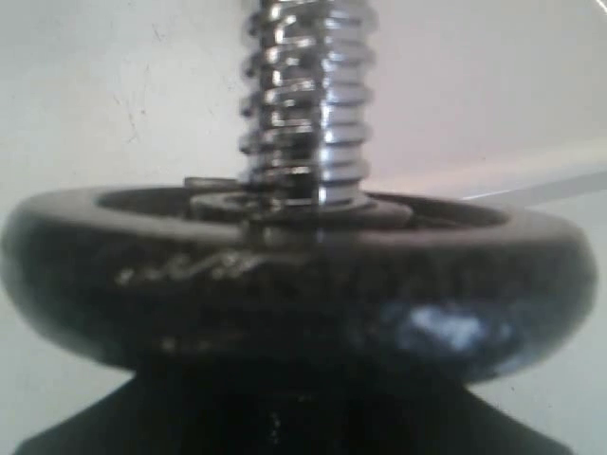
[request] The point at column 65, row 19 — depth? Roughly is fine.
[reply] Roughly 0.23 metres
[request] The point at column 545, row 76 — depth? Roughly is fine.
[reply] Roughly 0.25 metres
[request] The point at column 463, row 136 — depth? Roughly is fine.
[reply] Roughly 0.23 metres
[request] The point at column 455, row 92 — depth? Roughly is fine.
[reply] Roughly 0.24 metres
